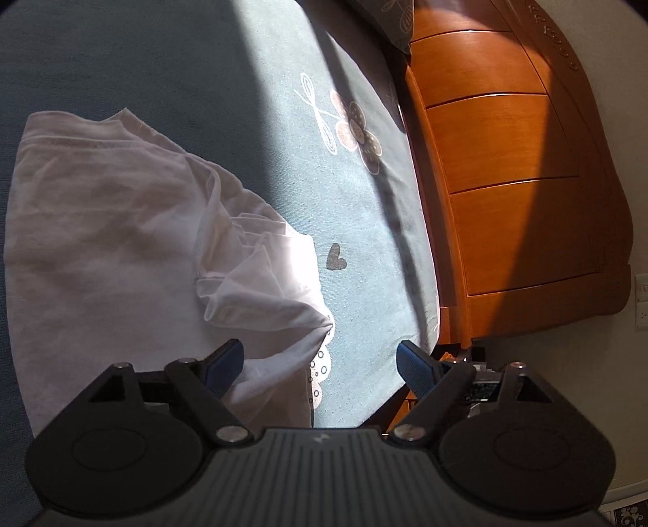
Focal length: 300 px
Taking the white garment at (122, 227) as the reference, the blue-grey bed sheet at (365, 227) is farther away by 12 in.
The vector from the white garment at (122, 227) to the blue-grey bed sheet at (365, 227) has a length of 14 in.
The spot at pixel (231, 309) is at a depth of 7 in.
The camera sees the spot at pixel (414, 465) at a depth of 2 in.
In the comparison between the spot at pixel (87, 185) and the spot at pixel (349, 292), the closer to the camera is the spot at pixel (87, 185).
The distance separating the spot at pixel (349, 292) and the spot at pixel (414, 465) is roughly 13 in.
